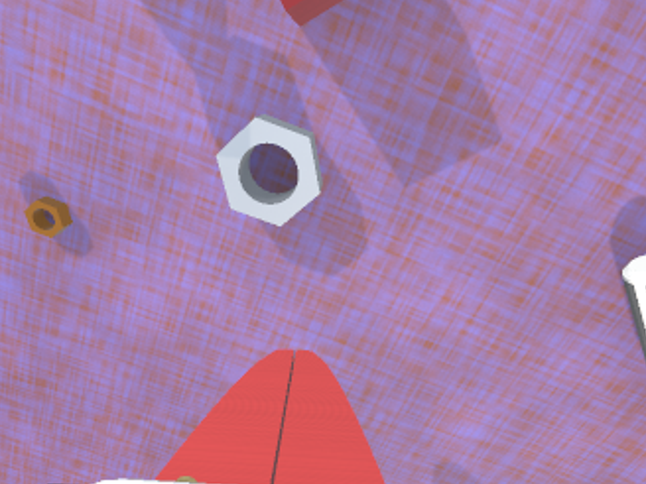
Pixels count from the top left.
Could you check if the nut at <247, 185> is closer to the camera than 110 mm? Return a boolean. Answer: False
please estimate depth for pixel <18, 69>
(Unit: millimeters) Number only. Answer: 196
Find the distance between pixel <8, 418> and the camera. (Unit: millimeters) Number only. Answer: 259
Could you estimate how far pixel <333, 280> is from the camera? (Unit: millimeters) Number only. Answer: 218
farther from camera: pixel <113, 193> or pixel <475, 477>? Answer: pixel <475, 477>
Depth estimate for pixel <627, 416>, please. (Unit: millimeters) Number only. Answer: 234
Distance, pixel <8, 418> to pixel <475, 477>? (Unit: millimeters) Number only. Answer: 287
what is distance between pixel <627, 416> and the nut at <247, 185>
(Unit: millimeters) Number only. Answer: 237
